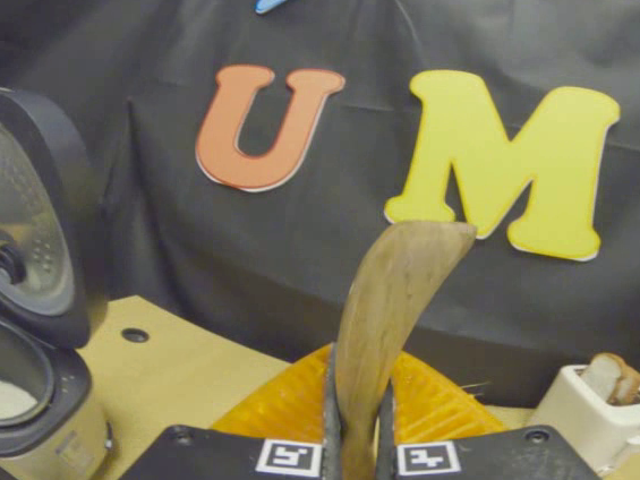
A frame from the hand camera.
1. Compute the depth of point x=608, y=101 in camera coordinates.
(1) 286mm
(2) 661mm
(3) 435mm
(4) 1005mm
3
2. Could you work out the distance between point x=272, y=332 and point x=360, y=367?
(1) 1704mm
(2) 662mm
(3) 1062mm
2
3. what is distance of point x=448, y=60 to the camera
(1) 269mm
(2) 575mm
2
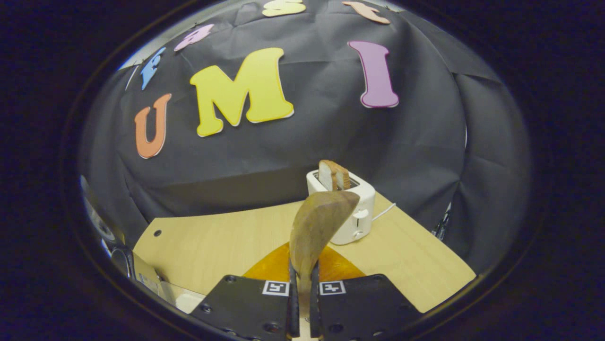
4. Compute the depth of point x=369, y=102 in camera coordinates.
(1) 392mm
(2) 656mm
1
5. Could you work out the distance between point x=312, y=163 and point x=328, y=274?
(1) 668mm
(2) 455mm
2
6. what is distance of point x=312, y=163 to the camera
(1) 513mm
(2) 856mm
1
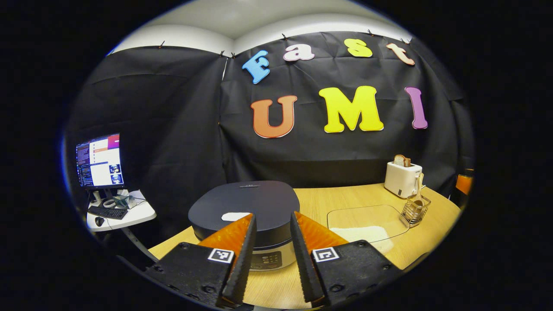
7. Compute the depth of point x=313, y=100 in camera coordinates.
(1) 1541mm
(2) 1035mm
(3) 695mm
3
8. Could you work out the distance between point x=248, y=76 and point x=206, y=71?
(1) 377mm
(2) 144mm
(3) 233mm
1
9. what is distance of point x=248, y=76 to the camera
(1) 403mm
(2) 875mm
2
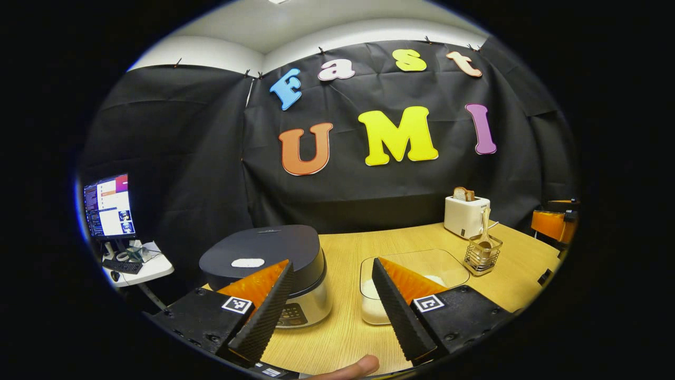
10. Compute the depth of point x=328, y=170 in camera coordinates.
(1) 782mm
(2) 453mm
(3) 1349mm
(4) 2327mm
1
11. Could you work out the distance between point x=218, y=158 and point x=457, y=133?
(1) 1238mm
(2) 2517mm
1
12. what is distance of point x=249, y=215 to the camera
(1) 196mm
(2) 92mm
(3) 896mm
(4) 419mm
3
